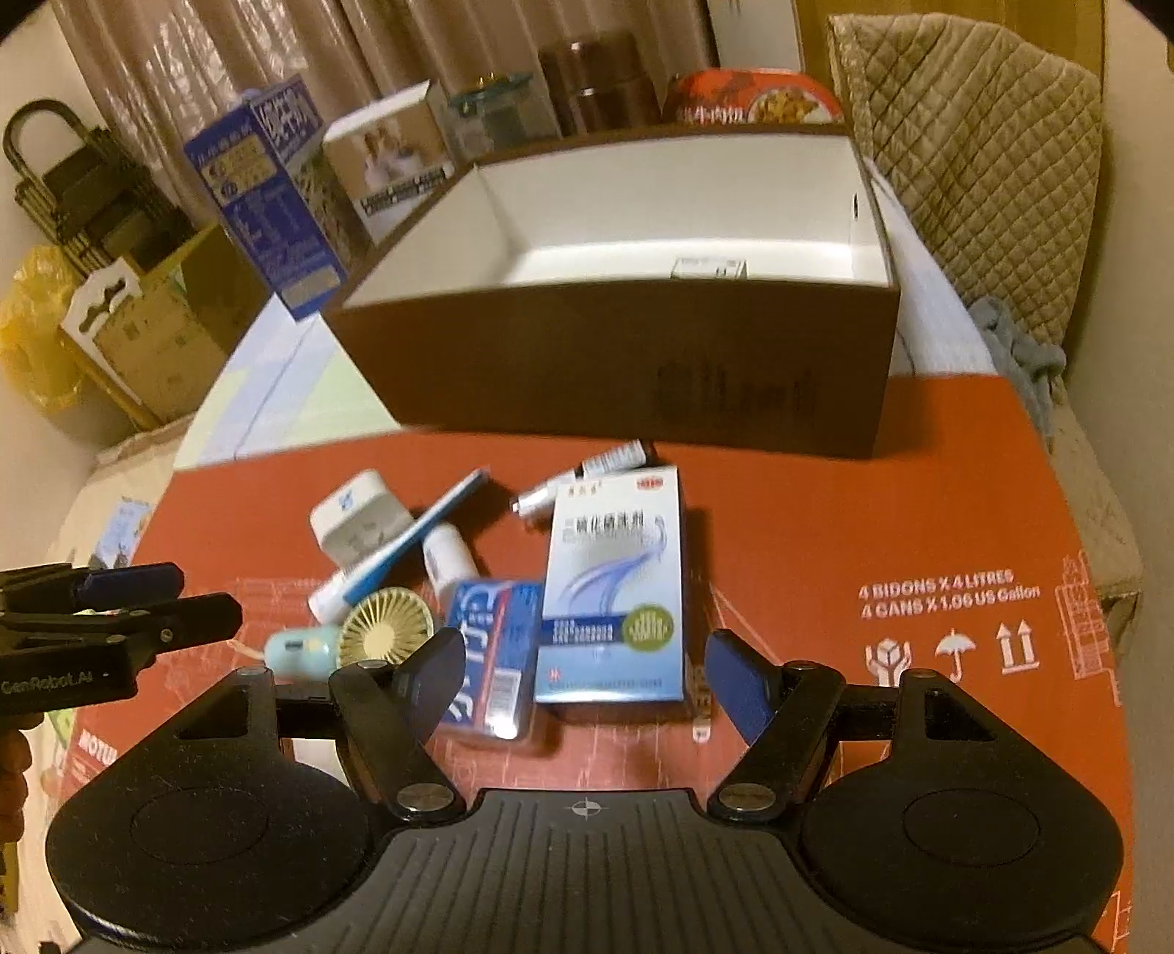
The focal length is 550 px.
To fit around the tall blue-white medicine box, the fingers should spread 64 millimeters.
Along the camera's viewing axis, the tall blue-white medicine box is 240 millimeters out.
